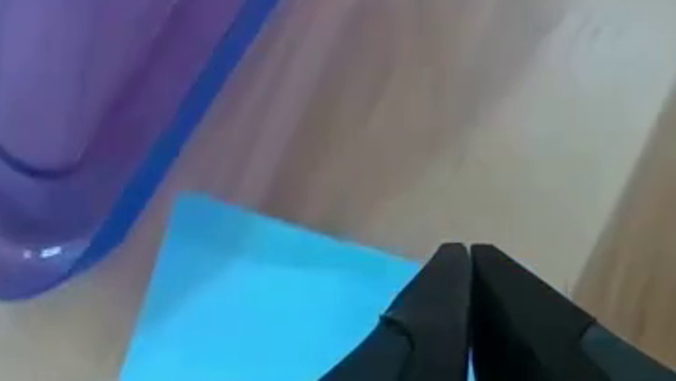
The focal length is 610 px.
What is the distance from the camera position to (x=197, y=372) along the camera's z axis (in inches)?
5.79

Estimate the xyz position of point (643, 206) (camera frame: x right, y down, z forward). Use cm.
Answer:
(7.0, 0.4, 13.1)

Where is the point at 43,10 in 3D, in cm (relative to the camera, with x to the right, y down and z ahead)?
(-7.0, -4.3, 15.3)

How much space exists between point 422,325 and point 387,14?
0.090 metres

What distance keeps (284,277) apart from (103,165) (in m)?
0.050

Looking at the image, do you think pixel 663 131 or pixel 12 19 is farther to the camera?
pixel 12 19

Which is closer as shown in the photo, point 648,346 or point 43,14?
point 648,346

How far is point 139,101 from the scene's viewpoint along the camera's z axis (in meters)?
0.150

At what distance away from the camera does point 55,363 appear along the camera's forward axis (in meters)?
0.153

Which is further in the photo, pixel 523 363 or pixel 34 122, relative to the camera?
pixel 34 122

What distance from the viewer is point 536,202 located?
0.135m

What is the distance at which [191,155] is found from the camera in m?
0.148

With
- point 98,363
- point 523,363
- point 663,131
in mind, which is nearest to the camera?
point 523,363

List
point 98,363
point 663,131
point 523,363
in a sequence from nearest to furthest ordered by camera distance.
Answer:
point 523,363 → point 663,131 → point 98,363

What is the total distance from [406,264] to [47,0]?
0.106m

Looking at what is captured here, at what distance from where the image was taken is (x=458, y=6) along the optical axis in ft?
0.453

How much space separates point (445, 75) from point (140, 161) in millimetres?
74

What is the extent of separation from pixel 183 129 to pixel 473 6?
7.4 centimetres

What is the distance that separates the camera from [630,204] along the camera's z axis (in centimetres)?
13.1

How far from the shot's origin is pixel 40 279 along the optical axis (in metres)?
0.153

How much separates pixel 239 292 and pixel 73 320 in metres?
0.040

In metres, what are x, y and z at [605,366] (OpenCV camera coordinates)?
(0.028, 0.018, 0.060)

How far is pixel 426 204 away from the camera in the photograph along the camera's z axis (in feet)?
0.456
